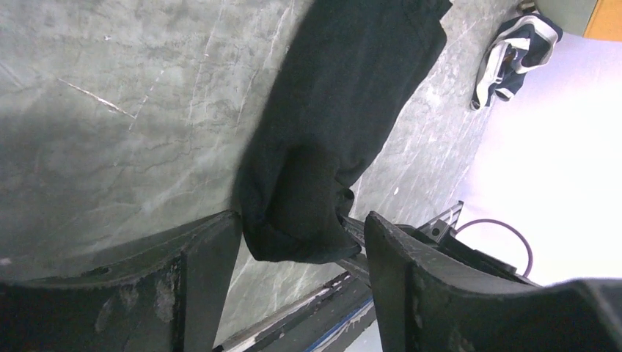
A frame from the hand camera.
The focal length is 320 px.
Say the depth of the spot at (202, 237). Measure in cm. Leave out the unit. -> 10.5
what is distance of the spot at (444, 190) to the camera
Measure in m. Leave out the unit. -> 0.525
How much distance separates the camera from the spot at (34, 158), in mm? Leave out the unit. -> 83
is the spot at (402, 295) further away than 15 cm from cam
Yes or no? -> no
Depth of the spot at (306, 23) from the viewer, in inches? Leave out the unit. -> 5.6
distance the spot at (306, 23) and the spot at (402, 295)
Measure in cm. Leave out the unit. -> 12.0
